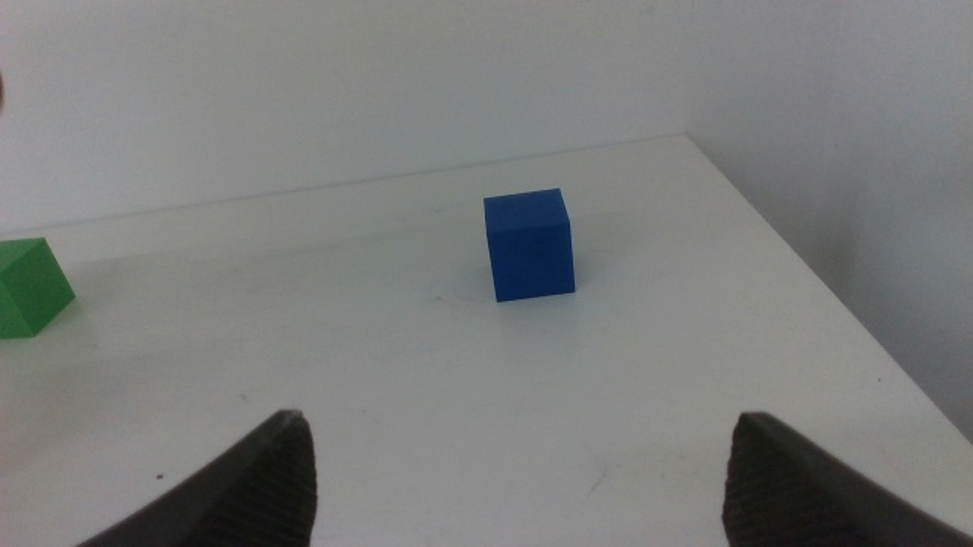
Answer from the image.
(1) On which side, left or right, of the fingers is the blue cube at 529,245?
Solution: right
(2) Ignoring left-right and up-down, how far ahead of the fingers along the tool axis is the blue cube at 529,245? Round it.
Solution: 29 cm
